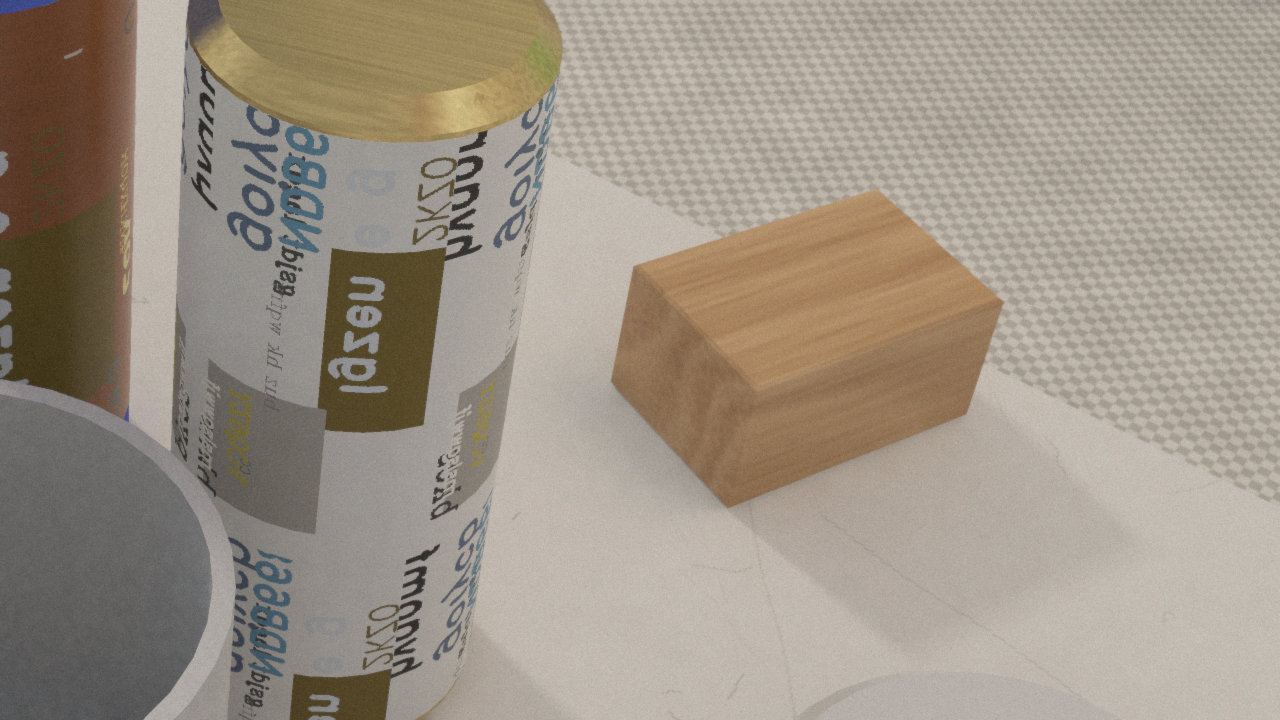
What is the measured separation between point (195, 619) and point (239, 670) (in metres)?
0.06

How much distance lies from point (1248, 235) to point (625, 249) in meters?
1.35

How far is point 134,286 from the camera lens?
0.48 meters

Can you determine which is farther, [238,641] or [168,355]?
[168,355]

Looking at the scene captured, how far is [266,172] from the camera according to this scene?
12.56 inches

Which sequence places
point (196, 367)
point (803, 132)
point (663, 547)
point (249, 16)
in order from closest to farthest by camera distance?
point (249, 16) → point (196, 367) → point (663, 547) → point (803, 132)

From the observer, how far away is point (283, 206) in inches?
12.65

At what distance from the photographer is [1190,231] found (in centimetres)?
177.4

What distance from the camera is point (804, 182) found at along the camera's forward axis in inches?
68.66

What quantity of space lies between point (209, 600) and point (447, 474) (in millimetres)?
55

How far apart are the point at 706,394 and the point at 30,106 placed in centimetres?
14.8

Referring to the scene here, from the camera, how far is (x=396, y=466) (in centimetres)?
35.3

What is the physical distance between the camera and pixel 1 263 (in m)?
0.38

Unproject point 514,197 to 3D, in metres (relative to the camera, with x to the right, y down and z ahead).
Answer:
(-0.018, -0.023, 0.333)

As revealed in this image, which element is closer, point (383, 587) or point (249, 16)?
point (249, 16)

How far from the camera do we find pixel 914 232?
48.2 centimetres

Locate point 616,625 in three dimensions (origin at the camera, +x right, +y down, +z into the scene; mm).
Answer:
(-4, 49, 430)
